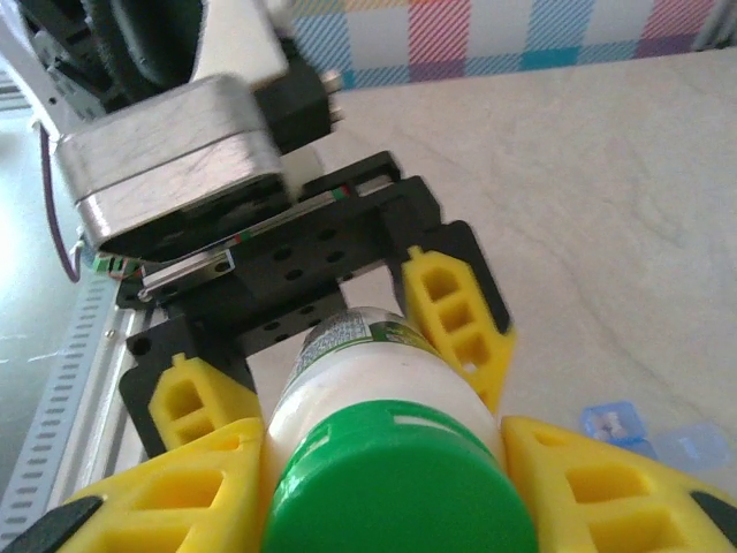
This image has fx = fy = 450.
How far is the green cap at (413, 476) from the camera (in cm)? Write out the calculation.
Physical size: about 2.9 cm
Edges: (282, 476), (506, 476)
Size in pixels = 506 - 282 = 224 px
Distance = focal length * physical size / size in pixels = 450 * 2.9 / 224 = 5.8 cm
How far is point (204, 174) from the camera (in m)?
0.085
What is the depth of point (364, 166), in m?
0.156
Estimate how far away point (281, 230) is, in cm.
14.6
